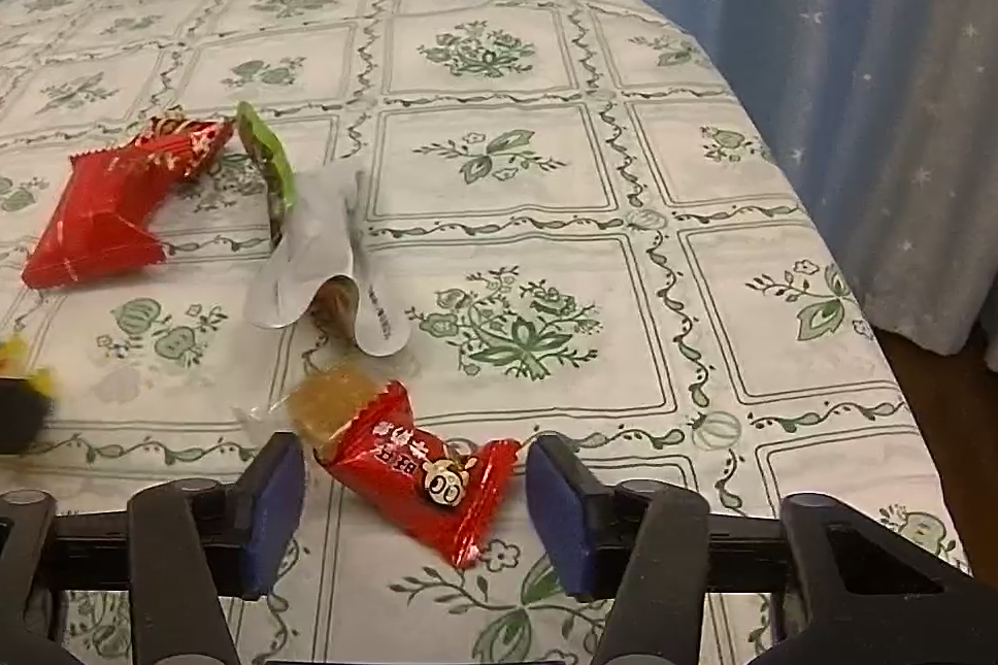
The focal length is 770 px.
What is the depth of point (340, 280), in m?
0.20
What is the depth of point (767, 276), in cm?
21.8
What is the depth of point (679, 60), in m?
0.34
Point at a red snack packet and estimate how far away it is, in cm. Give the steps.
Pixel: (441, 496)
Edge pixels: (341, 432), (497, 509)
Size in pixels = √((497 − 341)² + (509 − 432)²) = 174 px
Real size ≈ 3.8 cm
Distance from the camera = focal length × real size ÷ size in pixels = 770 × 3.8 ÷ 174 = 16.8 cm
